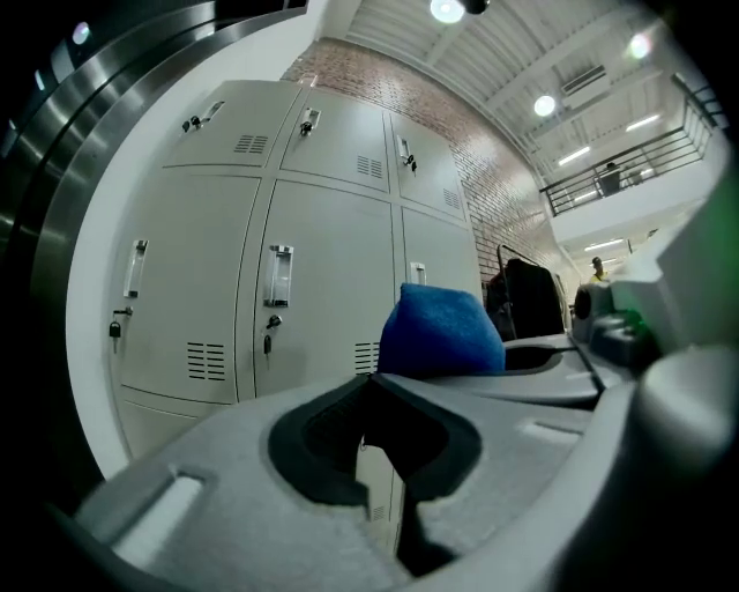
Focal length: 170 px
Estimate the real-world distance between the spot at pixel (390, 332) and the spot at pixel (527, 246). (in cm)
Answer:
260
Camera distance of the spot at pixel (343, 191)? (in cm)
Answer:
35
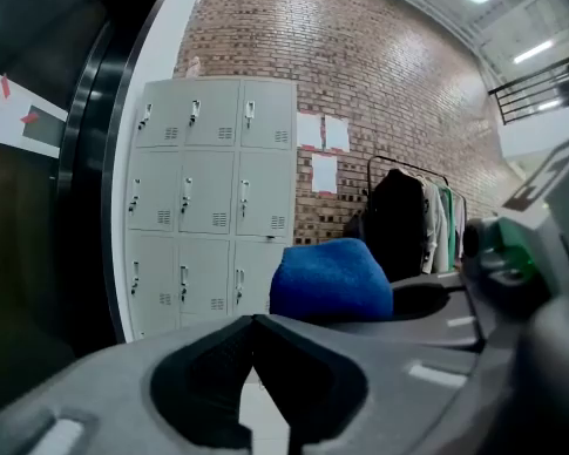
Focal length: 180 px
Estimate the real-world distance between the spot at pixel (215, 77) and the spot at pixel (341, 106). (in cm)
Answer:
106
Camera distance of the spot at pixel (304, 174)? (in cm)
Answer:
130
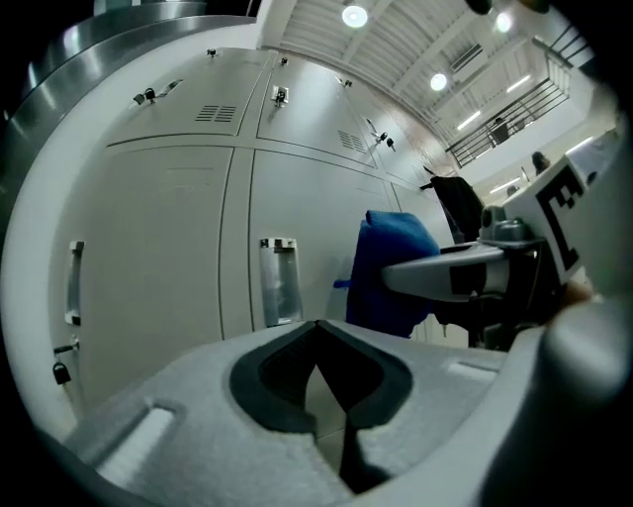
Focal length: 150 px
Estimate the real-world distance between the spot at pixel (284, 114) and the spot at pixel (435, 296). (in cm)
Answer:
39
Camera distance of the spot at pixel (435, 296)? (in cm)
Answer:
9
